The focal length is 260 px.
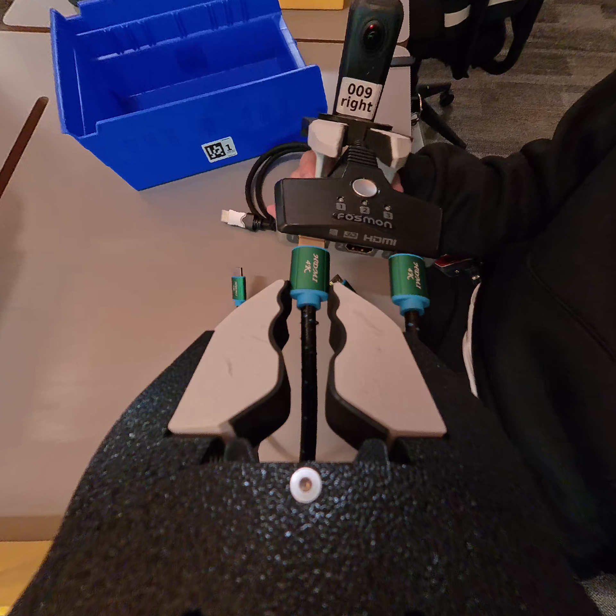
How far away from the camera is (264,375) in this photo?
2.99 inches

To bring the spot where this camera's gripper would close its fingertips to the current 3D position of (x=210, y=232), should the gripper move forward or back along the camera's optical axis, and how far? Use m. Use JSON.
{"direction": "forward", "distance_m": 0.206}

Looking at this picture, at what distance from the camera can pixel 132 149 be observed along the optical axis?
0.306 metres

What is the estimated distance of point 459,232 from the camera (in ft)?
1.074

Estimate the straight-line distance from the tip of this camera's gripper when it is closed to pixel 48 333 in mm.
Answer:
361

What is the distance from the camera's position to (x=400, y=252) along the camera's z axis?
14.3cm

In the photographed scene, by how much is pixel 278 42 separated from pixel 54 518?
0.683m

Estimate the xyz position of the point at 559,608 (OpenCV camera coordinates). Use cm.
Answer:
(3.6, 4.3, 3.7)

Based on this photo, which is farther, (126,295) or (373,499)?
(126,295)

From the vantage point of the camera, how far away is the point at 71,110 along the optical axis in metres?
0.289

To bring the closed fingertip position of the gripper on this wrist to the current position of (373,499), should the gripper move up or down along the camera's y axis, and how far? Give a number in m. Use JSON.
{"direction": "down", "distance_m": 0.046}

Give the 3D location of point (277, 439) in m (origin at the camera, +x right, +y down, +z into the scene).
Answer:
(-0.032, 0.141, 0.277)

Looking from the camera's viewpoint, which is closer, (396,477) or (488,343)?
(396,477)

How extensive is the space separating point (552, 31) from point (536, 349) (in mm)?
2420

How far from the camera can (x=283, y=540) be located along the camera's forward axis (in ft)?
0.139

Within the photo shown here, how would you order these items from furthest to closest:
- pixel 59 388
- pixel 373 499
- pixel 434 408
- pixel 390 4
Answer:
pixel 59 388 → pixel 390 4 → pixel 434 408 → pixel 373 499

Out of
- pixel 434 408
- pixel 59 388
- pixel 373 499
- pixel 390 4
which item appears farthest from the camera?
pixel 59 388

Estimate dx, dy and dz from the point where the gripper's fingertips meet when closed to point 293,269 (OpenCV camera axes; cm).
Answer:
(-0.7, -0.9, -0.9)

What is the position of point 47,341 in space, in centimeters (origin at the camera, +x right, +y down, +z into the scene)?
(-31.4, 4.1, 31.2)

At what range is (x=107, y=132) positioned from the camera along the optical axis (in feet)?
0.916

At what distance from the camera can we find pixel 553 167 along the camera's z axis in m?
0.286

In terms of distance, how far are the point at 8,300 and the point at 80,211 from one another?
144 mm

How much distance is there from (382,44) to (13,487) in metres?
0.557

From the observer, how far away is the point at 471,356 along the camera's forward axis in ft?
1.117

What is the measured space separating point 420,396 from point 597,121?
385 mm

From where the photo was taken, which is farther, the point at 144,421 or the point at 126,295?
the point at 126,295

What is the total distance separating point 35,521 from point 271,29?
27.26 inches
